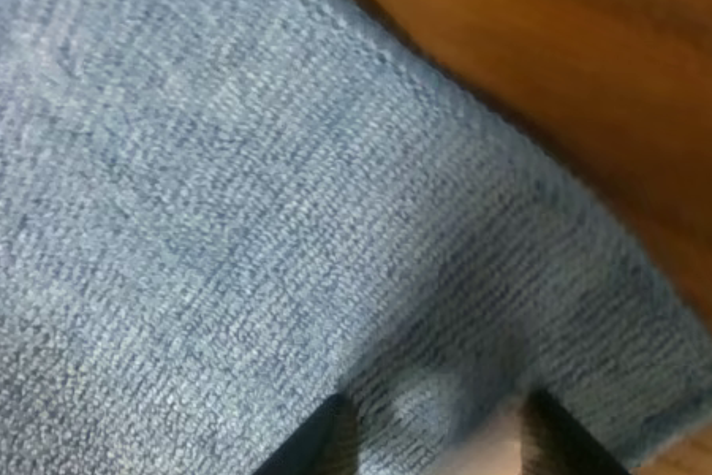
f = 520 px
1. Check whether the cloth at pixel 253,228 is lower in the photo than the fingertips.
no
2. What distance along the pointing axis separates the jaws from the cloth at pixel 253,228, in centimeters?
1.0
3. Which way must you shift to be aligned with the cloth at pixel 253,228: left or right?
left
